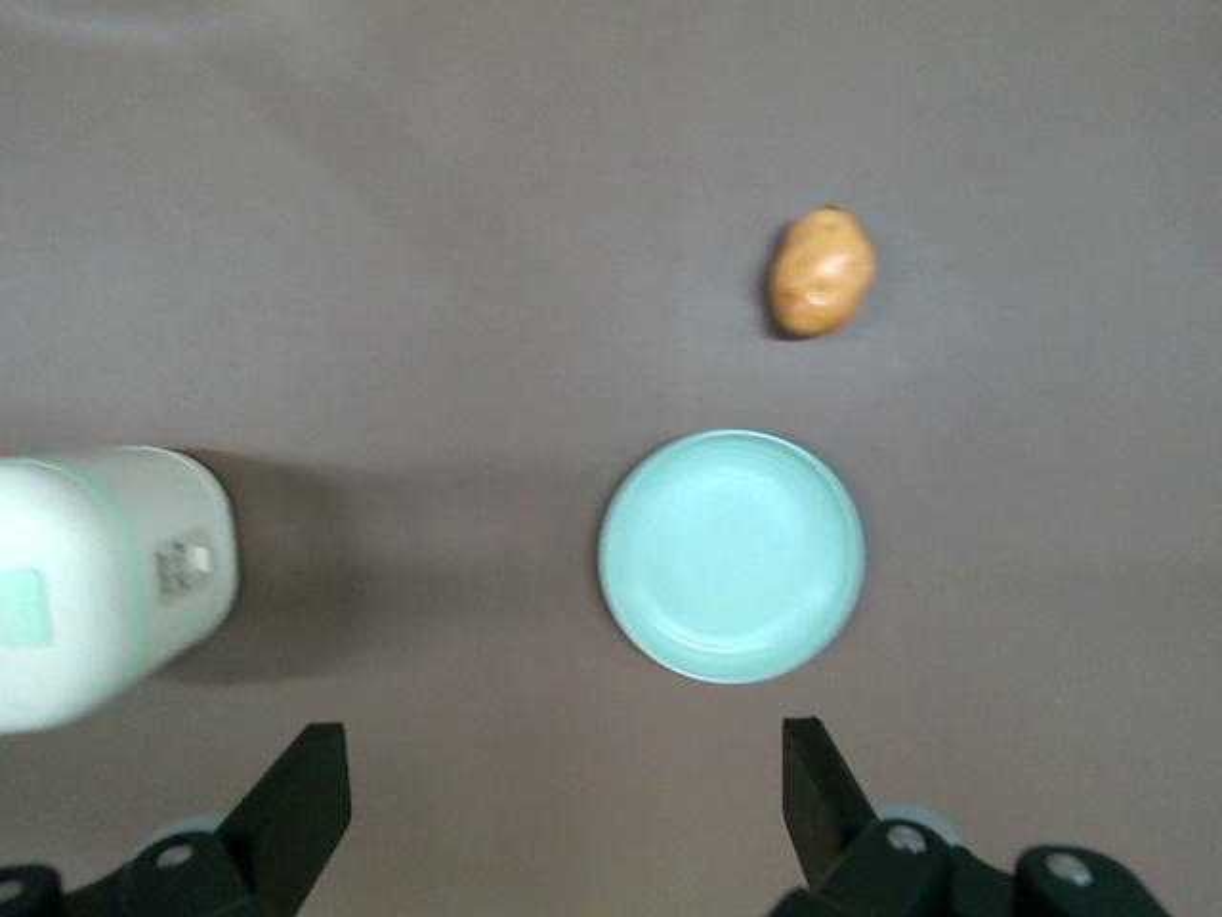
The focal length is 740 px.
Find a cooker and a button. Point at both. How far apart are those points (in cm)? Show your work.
Cooker: pixel (105, 583), depth ≈ 42.7 cm
Button: pixel (21, 608), depth ≈ 41.1 cm
Gap in the image plane ≈ 3.8 cm
Depth gap = 42.7 - 41.1 = 1.6 cm
Total distance = √(gap in the image plane² + depth gap²) = √(3.8² + 1.6²) = 4.1 cm
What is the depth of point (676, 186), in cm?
56.0
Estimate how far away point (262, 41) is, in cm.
55.2
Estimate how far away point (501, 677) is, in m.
0.604
